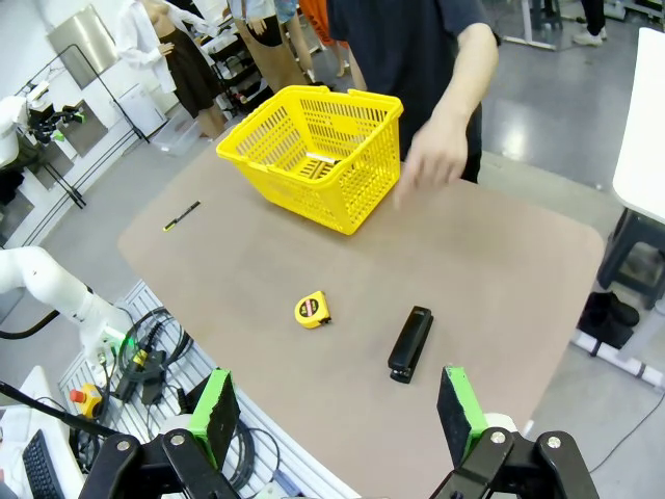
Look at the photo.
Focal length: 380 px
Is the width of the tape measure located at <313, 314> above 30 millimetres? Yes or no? yes
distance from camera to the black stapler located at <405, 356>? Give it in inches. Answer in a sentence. The black stapler located at <405, 356> has a depth from the camera of 21.2 inches.
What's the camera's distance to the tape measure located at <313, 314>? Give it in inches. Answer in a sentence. From the lens, the tape measure located at <313, 314> is about 25.8 inches away.
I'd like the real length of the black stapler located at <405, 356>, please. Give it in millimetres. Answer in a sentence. The object referred to as the black stapler located at <405, 356> is roughly 117 millimetres long.
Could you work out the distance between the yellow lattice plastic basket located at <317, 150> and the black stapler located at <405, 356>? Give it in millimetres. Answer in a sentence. The distance separating the yellow lattice plastic basket located at <317, 150> and the black stapler located at <405, 356> is roughly 606 millimetres.
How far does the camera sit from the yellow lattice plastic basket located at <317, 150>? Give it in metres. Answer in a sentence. Seen from the camera, the yellow lattice plastic basket located at <317, 150> lies at a depth of 0.947 metres.
